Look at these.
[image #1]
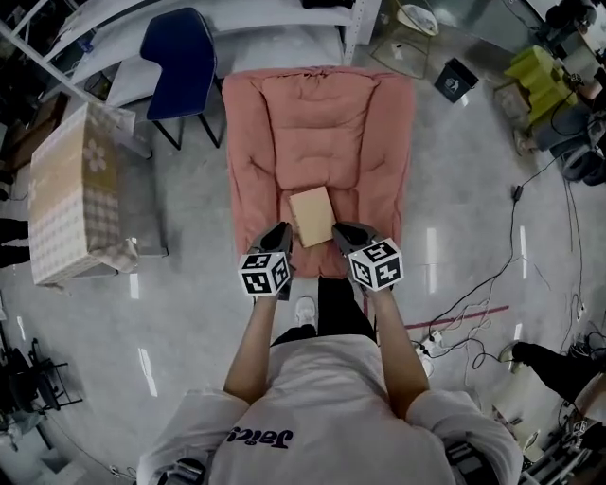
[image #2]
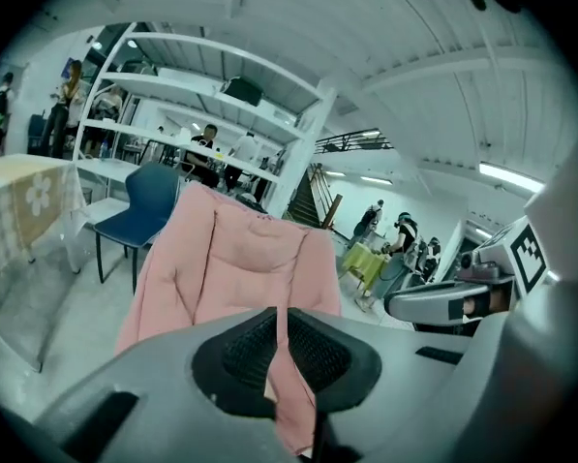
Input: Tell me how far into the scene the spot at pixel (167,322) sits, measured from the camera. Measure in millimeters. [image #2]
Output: 236mm
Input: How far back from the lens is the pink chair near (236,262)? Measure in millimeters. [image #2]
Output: 495mm
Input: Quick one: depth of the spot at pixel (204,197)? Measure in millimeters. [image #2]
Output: 435mm
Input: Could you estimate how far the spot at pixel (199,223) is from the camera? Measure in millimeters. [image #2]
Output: 402mm
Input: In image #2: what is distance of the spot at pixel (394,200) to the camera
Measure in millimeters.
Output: 3578mm
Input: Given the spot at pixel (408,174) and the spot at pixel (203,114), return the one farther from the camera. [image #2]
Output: The spot at pixel (408,174)
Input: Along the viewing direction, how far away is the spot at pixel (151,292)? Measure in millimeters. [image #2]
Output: 236mm
